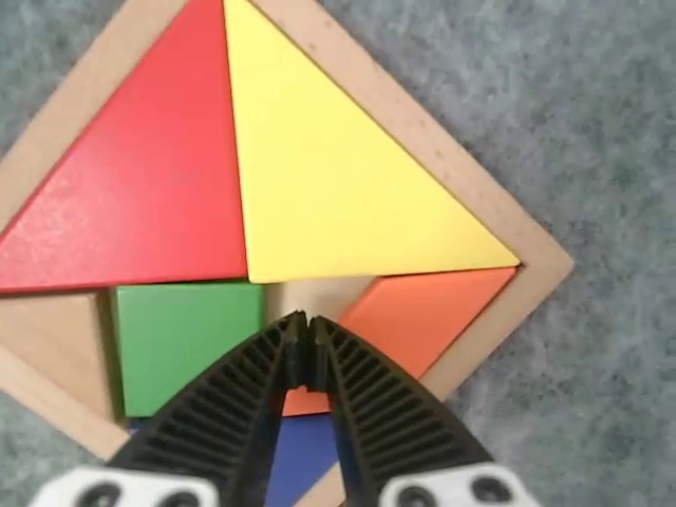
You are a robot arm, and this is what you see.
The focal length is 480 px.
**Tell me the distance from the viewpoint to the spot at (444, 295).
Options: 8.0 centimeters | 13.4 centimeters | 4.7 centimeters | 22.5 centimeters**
13.4 centimeters

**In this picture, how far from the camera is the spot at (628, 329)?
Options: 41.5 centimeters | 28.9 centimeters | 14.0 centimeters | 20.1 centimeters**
14.0 centimeters

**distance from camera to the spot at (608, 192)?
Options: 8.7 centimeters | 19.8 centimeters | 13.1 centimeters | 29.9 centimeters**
13.1 centimeters

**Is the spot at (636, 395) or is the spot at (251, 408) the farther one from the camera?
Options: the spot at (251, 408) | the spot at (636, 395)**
the spot at (636, 395)

